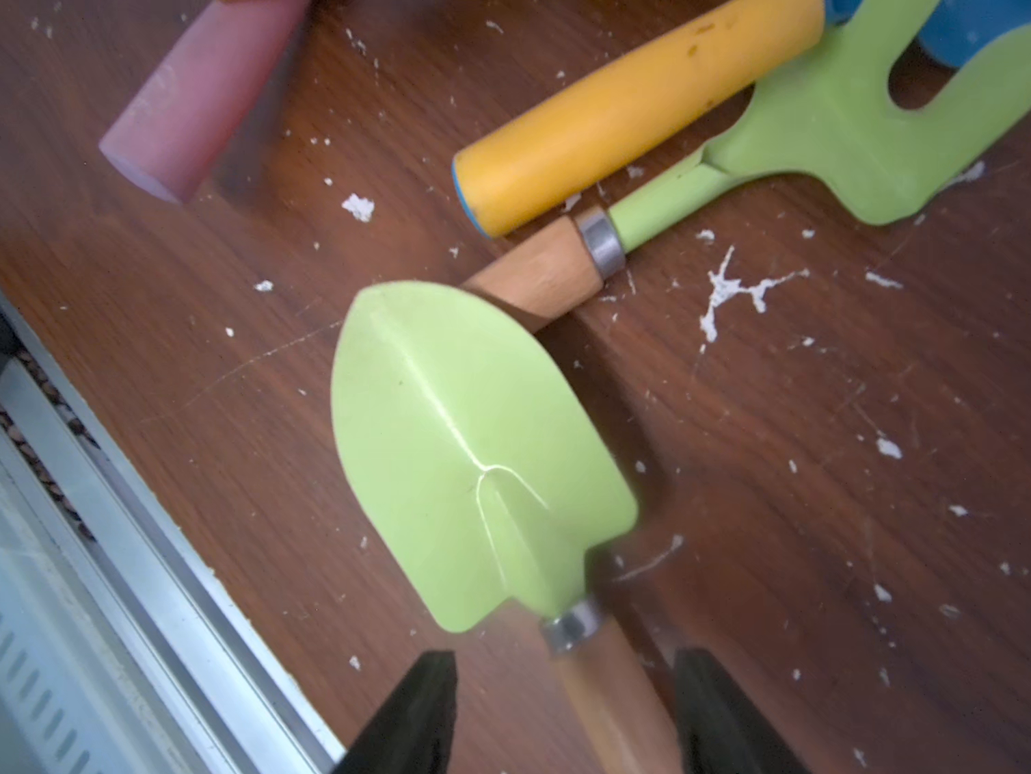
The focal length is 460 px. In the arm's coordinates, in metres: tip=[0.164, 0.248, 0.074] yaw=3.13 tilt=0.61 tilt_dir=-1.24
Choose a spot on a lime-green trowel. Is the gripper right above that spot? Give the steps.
Lime-green trowel: pixel (488, 483)
Going straight down, the gripper lands at: (577, 616)
Offset right in the picture: about -0.023 m
Offset up in the picture: about 0.036 m
Picture right, in the arm's axes = (cos(yaw), sin(yaw)) = (cos(3.13), sin(3.13)) = (-1.000, 0.012)
Picture up, in the arm's axes = (-sin(yaw), cos(yaw)) = (-0.012, -1.000)
Move = offset right * picture right + offset up * picture up = -0.023 * (-1.000, 0.012) + 0.036 * (-0.012, -1.000) = (0.023, -0.036) m
New position = tip + move = (0.164, 0.248) + (0.023, -0.036) = (0.187, 0.212) m
Distance to move = sqrt(0.023^2 + (-0.036)^2) = 0.043 m
Lined up (within 0.02 m)? 0.043 >= 0.02, so no
